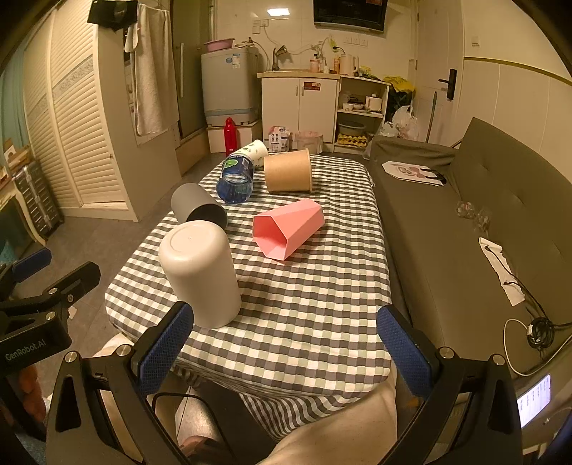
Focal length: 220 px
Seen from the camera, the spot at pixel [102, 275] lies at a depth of 0.87 metres.
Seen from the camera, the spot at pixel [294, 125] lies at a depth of 1.90 metres.
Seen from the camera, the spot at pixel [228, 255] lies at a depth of 0.19 metres.
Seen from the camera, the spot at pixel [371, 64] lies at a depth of 1.63 metres.
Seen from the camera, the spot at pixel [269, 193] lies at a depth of 0.44 metres.
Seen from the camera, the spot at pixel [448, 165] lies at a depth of 1.01 metres.
